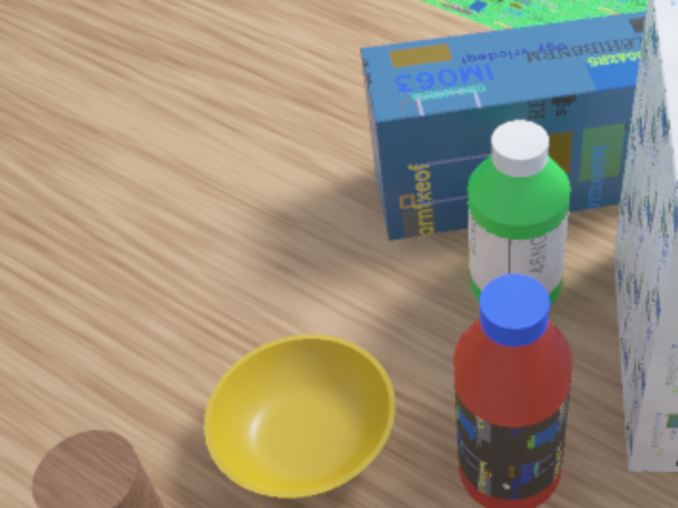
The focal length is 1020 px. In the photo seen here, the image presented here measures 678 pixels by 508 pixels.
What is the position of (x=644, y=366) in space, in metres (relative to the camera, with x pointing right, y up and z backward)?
(0.145, -0.054, -0.471)

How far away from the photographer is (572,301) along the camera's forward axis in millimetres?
608

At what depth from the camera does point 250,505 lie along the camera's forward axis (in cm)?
54.8

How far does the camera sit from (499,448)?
0.476 metres

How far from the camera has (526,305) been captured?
0.432 metres

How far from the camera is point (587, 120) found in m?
0.595

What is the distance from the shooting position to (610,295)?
608 millimetres

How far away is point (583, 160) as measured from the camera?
62.0 cm

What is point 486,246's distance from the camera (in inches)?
22.37

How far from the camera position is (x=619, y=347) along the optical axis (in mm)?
582
